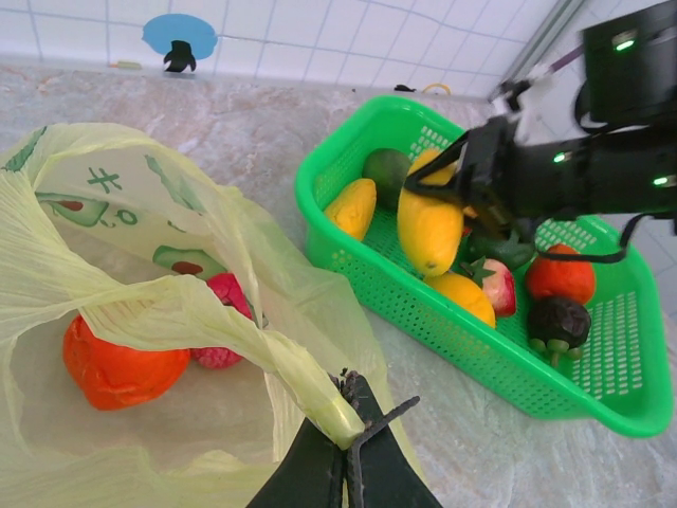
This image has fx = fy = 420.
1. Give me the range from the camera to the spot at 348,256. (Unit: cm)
34.2 cm.
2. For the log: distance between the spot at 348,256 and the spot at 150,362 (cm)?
16.6 cm.
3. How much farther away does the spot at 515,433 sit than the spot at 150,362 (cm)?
14.0 cm.
